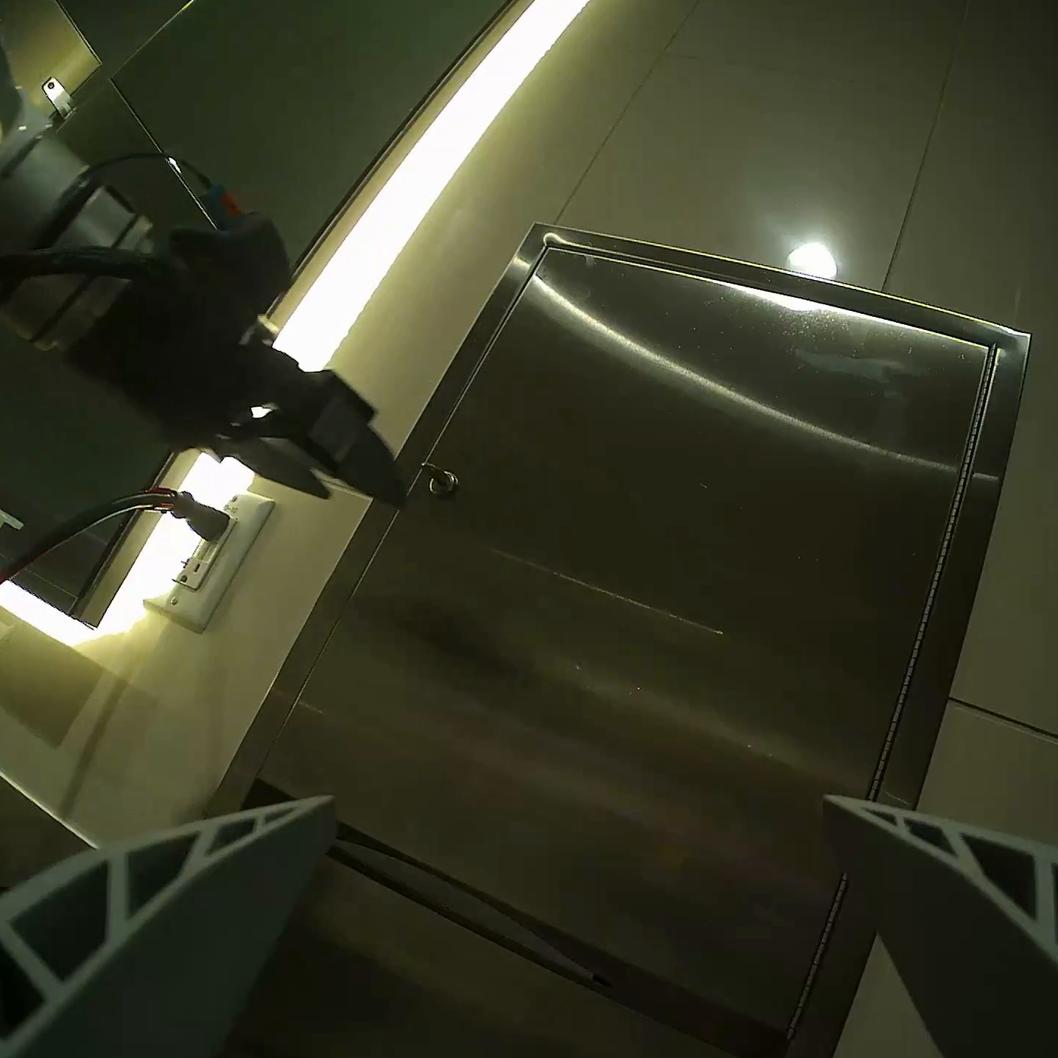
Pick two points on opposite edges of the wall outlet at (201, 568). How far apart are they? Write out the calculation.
Physical size ≈ 12.0 cm
Edges: (172, 619), (246, 492)
Size in the image = √((246 − 172)² + (619 − 492)²) = 147 px
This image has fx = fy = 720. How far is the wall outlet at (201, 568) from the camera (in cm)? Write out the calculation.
Distance from the camera = focal length × physical size ÷ size in the image = 720 × 12.0 ÷ 147 = 58.8 cm
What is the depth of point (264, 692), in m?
0.52
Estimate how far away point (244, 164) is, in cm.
68.3
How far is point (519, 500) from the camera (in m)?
0.54
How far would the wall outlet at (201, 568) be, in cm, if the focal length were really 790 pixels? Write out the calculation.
Distance from the camera = focal length × physical size ÷ size in the image = 790 × 12.0 ÷ 147 = 64.5 cm
